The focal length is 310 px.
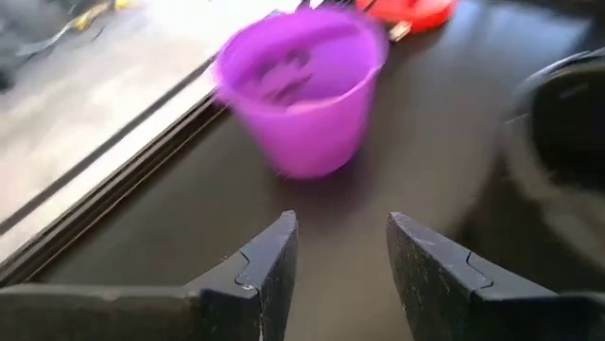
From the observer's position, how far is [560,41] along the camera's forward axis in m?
0.398

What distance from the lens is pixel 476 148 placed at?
0.324 m

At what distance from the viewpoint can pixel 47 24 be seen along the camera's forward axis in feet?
7.630

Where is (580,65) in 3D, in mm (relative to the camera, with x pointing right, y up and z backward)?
(178, 69, -195)

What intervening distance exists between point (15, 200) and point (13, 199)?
0.016 meters

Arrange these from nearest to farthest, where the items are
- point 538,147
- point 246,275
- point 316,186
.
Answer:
1. point 246,275
2. point 538,147
3. point 316,186

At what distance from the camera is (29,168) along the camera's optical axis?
1606 millimetres

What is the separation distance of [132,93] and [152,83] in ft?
0.422

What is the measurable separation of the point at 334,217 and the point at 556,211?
0.611 ft

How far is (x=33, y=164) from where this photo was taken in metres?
1.621

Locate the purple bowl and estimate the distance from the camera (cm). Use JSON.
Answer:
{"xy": [302, 95], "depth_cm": 37.1}

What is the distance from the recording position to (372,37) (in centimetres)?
26.6

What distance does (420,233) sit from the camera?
0.084 metres

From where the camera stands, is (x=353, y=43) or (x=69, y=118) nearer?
(x=353, y=43)

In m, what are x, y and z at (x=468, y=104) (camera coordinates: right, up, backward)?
(0.192, 0.081, -0.359)

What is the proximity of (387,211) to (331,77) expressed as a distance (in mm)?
161

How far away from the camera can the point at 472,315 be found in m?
0.055

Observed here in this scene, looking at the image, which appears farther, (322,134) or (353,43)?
(353,43)
